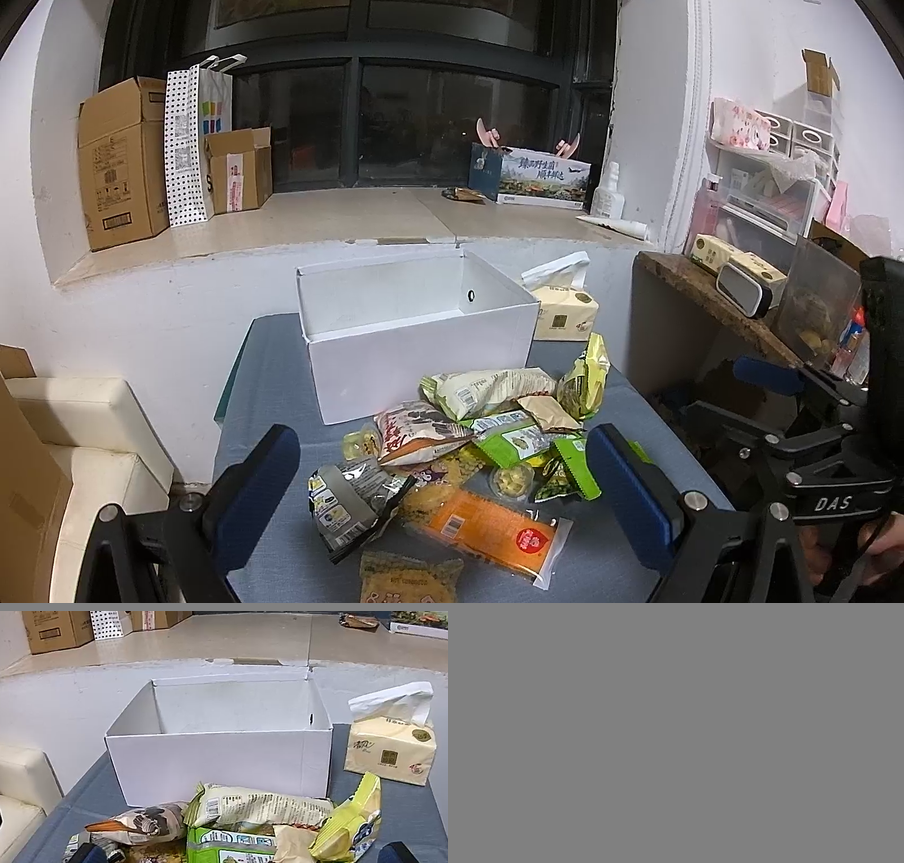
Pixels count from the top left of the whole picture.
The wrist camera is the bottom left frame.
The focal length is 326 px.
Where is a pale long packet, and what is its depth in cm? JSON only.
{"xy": [260, 806], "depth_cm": 36.3}
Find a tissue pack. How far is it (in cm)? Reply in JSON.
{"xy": [394, 746], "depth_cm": 42.3}
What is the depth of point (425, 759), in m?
0.408
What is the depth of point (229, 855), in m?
0.308
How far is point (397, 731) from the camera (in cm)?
42.5
